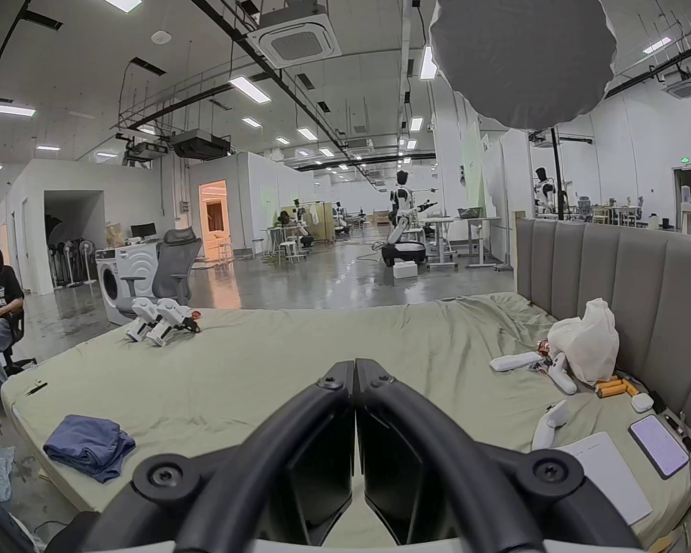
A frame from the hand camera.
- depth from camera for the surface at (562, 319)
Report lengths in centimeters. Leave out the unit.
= 72.7
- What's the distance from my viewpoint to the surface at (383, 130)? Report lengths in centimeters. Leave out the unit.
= 773.0
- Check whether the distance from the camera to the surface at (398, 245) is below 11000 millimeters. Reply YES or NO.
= YES
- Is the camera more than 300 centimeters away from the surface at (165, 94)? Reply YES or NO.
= YES
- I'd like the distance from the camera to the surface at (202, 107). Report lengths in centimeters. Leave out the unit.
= 593.3
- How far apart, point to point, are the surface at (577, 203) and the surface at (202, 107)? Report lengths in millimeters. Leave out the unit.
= 11820
